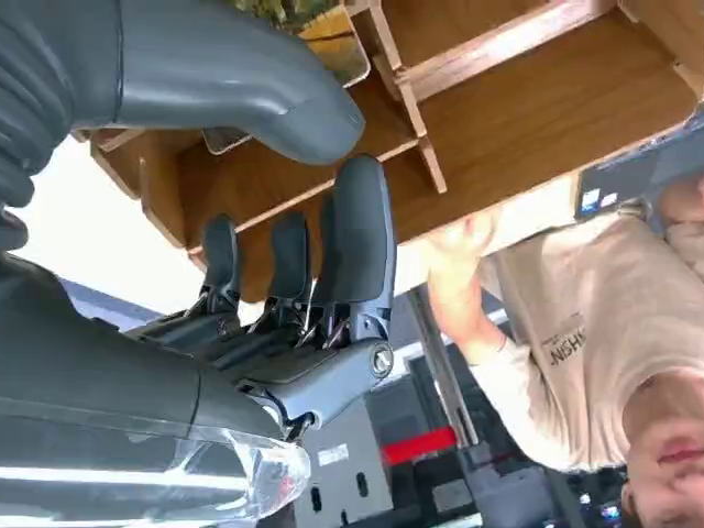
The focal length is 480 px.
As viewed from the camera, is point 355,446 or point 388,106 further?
point 355,446

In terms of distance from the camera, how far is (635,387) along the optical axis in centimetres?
70.9

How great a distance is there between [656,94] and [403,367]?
3687mm

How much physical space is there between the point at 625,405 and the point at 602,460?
0.10 meters

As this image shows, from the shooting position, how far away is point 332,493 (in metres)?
0.99

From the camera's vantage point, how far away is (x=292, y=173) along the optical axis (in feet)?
0.61

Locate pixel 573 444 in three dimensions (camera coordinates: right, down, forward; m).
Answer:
(0.348, 0.285, 0.742)

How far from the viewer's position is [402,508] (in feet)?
3.10

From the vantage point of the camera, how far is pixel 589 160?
0.18 metres

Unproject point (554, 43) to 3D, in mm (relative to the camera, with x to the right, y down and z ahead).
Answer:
(87, -95, 204)

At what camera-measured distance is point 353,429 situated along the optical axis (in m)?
1.06

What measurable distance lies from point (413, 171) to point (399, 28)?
5.7 centimetres

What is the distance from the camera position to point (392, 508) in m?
0.94

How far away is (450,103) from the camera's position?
0.21m

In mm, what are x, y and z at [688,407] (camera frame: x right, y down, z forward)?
(451, 193, 633)

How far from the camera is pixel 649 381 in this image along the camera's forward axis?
70.0 cm

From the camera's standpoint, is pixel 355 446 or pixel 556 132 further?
pixel 355 446

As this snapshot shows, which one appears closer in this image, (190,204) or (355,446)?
(190,204)

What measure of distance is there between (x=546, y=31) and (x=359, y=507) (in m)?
0.97

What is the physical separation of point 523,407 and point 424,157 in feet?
2.19

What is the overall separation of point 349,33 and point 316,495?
1030 millimetres
